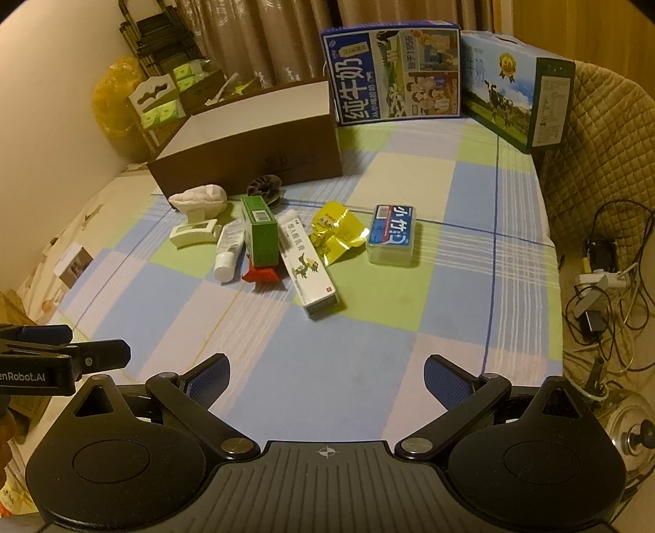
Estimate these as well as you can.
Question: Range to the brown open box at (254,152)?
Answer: 456 mm

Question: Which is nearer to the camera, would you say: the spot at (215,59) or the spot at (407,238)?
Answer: The spot at (407,238)

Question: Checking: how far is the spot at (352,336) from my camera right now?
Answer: 316 mm

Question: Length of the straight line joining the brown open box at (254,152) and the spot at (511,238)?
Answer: 409 mm

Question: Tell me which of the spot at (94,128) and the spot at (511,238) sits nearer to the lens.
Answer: The spot at (511,238)

